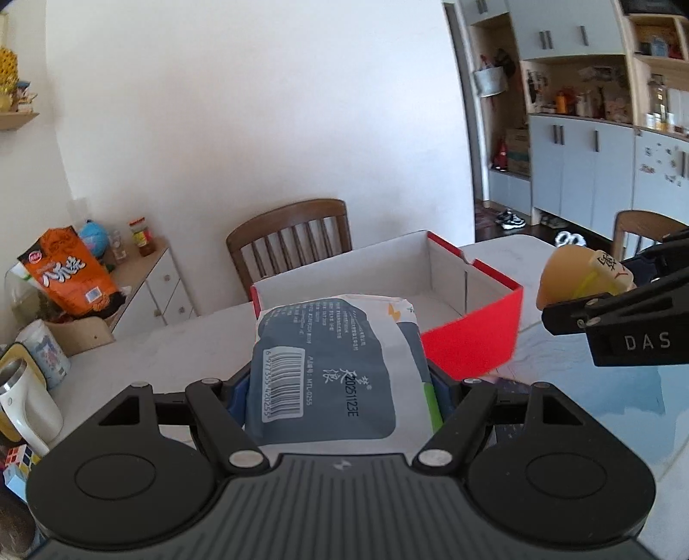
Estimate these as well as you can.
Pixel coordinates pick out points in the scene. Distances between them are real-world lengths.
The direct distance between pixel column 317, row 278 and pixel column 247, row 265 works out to 74 cm.
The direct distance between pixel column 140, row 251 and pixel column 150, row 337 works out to 61 cm.
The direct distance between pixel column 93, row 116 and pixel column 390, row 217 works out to 127 cm.
